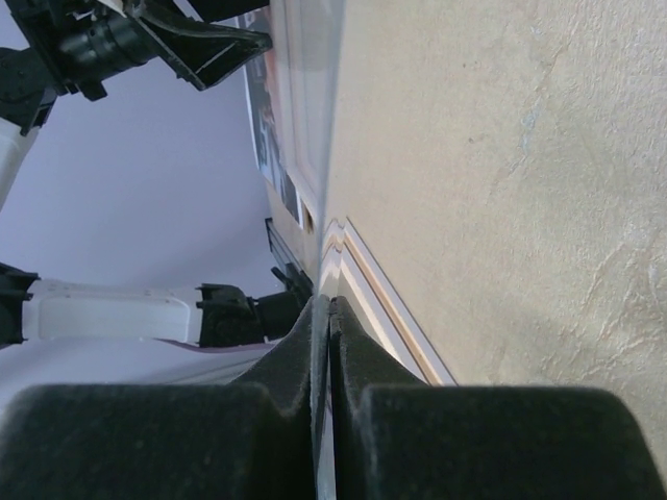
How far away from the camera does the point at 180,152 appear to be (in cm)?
78.5

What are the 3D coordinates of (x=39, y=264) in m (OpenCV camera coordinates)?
(-0.510, 0.024, 0.776)

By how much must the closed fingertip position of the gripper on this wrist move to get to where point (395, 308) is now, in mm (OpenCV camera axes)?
(45, 24, 171)

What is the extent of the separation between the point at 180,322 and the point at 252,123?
1.183 feet

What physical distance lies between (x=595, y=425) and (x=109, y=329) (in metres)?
0.587

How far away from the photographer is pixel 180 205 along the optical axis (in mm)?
816

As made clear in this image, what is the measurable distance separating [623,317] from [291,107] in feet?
1.336

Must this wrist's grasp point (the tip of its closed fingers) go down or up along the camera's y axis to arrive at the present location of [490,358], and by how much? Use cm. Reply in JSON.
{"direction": "down", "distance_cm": 3.4}

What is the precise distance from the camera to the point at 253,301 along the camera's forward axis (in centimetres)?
61.0

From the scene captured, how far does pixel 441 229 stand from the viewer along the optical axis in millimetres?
231

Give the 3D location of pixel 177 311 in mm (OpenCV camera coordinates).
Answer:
(-191, 76, 554)

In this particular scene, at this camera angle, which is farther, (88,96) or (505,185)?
(88,96)

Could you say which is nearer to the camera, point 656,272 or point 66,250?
point 656,272

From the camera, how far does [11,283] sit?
0.505 metres

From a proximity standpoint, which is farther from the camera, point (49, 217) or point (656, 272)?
point (49, 217)

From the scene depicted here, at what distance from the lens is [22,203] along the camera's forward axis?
73.6 centimetres

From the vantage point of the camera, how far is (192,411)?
0.108ft

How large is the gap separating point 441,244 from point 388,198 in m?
0.065

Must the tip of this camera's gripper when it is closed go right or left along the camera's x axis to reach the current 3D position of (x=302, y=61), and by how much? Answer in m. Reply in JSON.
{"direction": "left", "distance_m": 0.026}

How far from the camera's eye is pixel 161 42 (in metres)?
0.396

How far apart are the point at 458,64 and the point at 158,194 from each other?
0.709m

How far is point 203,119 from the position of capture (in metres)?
0.777

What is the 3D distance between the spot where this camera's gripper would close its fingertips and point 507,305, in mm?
87

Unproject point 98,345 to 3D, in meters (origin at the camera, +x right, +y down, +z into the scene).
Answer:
(-0.456, 0.185, 0.869)

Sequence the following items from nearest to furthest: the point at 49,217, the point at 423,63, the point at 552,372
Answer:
the point at 552,372 < the point at 423,63 < the point at 49,217

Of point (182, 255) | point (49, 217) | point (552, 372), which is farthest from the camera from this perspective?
point (182, 255)

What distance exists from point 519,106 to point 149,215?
75.7 cm
